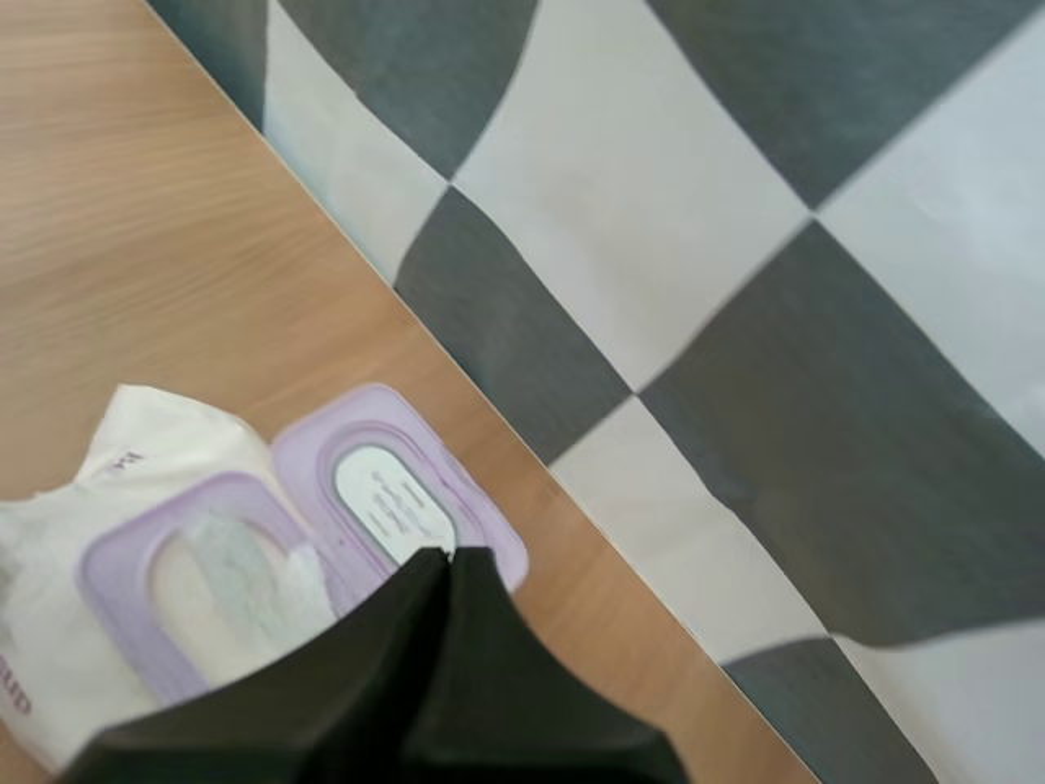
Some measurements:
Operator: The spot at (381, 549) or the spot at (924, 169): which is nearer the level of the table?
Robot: The spot at (381, 549).
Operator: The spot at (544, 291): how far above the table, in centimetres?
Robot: About 7.7cm.
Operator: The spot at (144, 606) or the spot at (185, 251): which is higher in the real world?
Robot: The spot at (144, 606).
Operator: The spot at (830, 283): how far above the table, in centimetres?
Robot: About 20.7cm.
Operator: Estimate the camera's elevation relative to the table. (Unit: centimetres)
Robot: About 31.0cm.
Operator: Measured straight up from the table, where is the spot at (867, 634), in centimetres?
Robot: About 10.8cm.
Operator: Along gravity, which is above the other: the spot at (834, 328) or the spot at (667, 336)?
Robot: The spot at (834, 328).
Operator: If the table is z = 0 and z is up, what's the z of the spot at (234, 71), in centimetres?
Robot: About 0.0cm.
